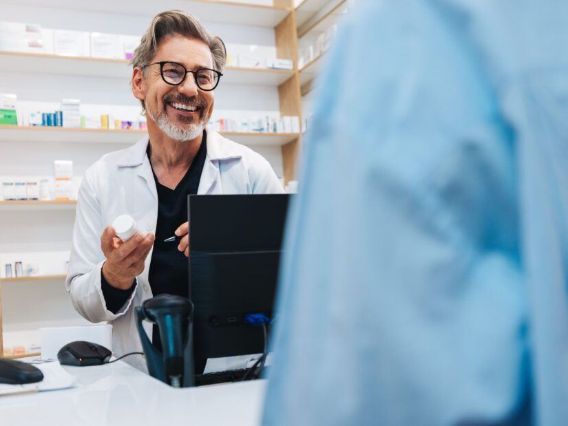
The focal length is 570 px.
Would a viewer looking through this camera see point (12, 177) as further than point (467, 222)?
Yes

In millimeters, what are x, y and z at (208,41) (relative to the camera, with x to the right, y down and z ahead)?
(-271, -618, 2045)

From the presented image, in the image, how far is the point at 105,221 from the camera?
195 centimetres

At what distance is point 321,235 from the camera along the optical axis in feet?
1.18

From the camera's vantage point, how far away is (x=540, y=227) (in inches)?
13.4

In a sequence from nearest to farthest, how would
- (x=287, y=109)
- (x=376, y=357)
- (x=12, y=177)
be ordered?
1. (x=376, y=357)
2. (x=12, y=177)
3. (x=287, y=109)

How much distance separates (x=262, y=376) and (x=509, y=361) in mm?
970

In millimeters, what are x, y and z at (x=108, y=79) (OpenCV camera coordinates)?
(-1215, -924, 3920)

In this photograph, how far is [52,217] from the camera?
3728mm

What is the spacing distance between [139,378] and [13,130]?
273 centimetres

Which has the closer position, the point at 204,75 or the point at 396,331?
the point at 396,331

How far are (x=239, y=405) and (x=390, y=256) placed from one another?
683mm

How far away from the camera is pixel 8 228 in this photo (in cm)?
364

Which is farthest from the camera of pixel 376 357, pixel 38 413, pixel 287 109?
pixel 287 109

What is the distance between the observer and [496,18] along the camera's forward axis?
36 cm

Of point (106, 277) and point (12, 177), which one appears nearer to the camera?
point (106, 277)

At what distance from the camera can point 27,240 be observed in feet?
12.0

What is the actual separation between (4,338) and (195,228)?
2.98 meters

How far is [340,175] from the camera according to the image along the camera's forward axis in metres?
0.35

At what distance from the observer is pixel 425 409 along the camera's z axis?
1.08 ft

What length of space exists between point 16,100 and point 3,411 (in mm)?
2972

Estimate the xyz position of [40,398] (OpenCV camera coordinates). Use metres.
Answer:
(-0.44, 0.33, 1.02)

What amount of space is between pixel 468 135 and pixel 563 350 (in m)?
0.14
